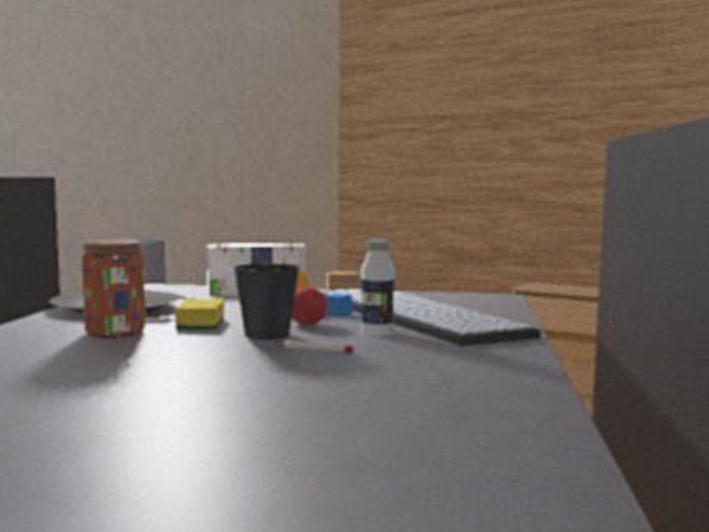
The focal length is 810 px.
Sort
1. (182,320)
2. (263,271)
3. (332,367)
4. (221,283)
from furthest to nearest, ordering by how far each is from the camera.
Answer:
(221,283) > (182,320) > (263,271) > (332,367)

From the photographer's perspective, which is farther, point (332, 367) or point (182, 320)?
point (182, 320)

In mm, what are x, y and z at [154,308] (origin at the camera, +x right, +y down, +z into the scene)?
(-325, 70, 1284)

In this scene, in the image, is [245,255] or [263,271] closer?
[263,271]

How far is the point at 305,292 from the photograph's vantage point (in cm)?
117.3

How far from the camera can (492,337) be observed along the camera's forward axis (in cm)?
107.5

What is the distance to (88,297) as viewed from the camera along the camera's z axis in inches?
42.18

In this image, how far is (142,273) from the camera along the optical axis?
1.10 metres

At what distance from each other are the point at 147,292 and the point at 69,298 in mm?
136

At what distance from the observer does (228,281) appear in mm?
1472

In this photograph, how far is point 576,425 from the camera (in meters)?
0.73

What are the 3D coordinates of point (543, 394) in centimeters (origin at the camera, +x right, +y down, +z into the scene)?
(19.0, 13.1, 82.7)

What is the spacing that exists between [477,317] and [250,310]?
13.18 inches

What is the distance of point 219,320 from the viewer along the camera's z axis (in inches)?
46.75

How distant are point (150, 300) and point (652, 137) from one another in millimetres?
825

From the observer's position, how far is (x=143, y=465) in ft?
1.96

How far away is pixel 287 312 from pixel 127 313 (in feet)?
0.72
